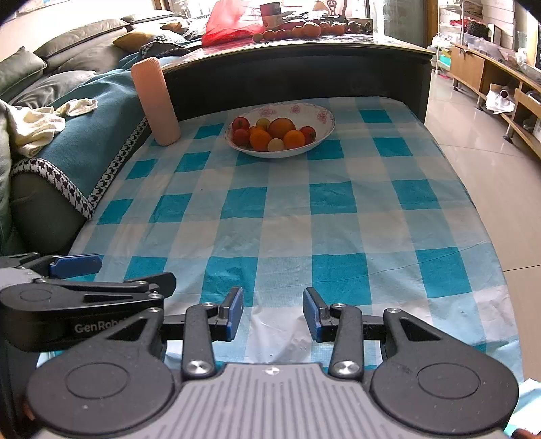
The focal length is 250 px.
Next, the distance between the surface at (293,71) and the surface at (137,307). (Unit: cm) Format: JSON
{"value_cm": 51.2}
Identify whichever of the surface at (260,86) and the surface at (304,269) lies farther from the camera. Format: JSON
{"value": "surface at (260,86)"}
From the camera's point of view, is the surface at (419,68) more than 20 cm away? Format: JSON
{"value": true}
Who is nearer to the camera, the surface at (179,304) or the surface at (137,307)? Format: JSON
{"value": "surface at (137,307)"}
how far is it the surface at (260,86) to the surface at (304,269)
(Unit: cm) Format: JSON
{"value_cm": 42.4}
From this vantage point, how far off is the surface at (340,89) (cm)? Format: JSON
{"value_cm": 46.3}
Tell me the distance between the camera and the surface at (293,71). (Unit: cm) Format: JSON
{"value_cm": 43.9}
